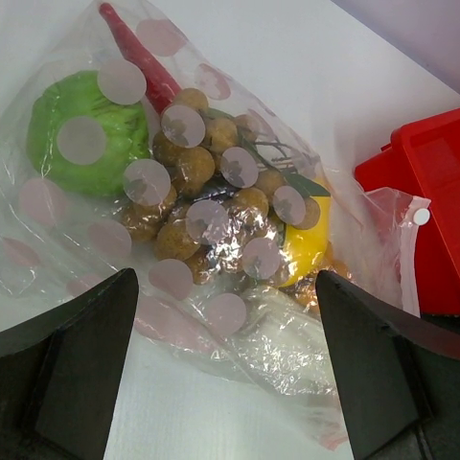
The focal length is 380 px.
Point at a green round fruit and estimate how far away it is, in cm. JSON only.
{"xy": [84, 129], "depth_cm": 20.1}
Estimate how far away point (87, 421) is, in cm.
9.8
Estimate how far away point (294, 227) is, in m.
0.242
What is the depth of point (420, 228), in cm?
37.2
